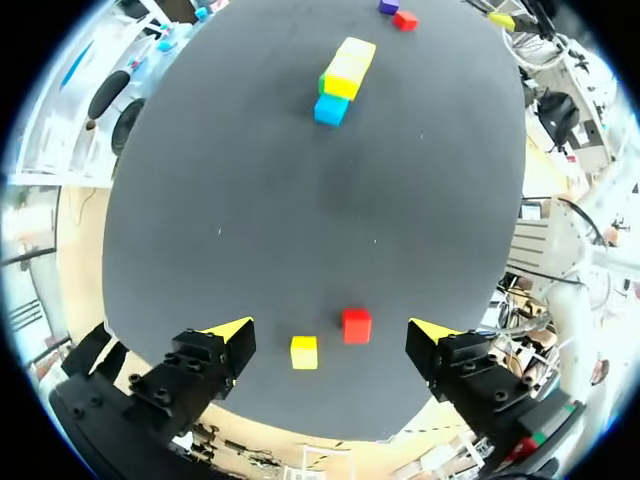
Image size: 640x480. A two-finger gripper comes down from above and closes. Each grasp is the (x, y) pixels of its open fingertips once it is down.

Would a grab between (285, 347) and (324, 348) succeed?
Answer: Yes

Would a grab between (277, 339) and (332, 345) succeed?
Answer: Yes

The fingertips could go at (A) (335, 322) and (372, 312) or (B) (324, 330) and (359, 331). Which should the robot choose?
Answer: A

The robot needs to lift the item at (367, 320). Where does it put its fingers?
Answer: [[333, 323], [374, 321]]

